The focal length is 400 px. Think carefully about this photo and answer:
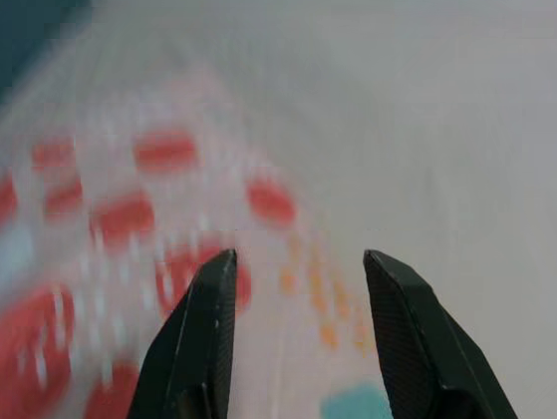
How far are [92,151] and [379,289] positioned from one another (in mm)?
376

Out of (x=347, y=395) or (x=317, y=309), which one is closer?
(x=347, y=395)

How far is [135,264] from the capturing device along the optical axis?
30.0cm

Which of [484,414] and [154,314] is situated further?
[154,314]

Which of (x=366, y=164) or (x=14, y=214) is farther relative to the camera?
(x=366, y=164)

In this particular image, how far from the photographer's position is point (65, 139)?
41.5 cm

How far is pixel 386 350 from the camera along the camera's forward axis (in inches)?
3.77

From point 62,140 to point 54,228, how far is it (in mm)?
129

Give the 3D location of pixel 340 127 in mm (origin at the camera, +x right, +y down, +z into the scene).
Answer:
(93, -125, 611)

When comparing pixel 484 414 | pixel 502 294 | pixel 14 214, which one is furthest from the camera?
pixel 502 294

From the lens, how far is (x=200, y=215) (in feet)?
1.118

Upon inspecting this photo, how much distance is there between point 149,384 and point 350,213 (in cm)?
44.3

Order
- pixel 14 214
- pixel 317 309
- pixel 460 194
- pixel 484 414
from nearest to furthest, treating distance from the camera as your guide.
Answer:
pixel 484 414
pixel 317 309
pixel 14 214
pixel 460 194

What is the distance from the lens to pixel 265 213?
36.7 cm

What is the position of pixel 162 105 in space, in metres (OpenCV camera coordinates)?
(-0.136, -0.122, 0.466)

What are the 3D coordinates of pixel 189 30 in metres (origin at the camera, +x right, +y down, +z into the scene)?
(-0.182, -0.365, 0.810)

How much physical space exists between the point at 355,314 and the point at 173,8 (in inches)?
31.58

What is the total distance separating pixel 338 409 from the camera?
23.5 centimetres

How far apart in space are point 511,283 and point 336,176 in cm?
23.9

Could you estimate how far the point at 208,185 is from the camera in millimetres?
374

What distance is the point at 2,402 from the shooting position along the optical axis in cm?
24.3

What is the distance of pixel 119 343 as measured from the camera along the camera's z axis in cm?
25.6

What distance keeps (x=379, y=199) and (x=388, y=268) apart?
1.410 feet
